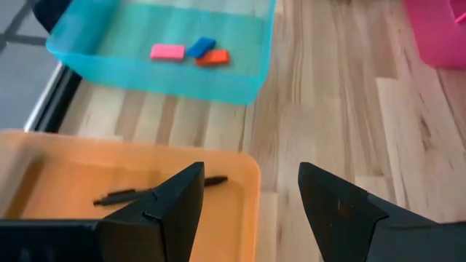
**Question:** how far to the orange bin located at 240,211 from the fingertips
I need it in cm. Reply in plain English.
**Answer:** The separation between the fingertips and the orange bin located at 240,211 measures 16.1 centimeters.

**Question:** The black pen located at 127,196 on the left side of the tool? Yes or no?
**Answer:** yes

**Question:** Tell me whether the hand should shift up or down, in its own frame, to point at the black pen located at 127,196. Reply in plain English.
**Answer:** For pointing at the black pen located at 127,196, the required vertical shift in the gripper frame is down.

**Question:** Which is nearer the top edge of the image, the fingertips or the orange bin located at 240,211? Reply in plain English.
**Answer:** The fingertips are closer to the top edge than the orange bin located at 240,211.

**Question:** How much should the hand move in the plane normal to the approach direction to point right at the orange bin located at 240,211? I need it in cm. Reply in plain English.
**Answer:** The sideways and vertical offset from the gripper's axis to the orange bin located at 240,211 is 0.4 centimeters to the left and 11.2 centimeters down.

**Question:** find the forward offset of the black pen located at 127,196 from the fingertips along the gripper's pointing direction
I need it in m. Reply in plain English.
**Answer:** Only counting the approach direction, the black pen located at 127,196 is forward of the fingertip plane by 0.122 meters.

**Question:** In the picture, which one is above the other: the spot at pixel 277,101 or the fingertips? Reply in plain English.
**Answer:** In the picture, the spot at pixel 277,101 is above the fingertips.

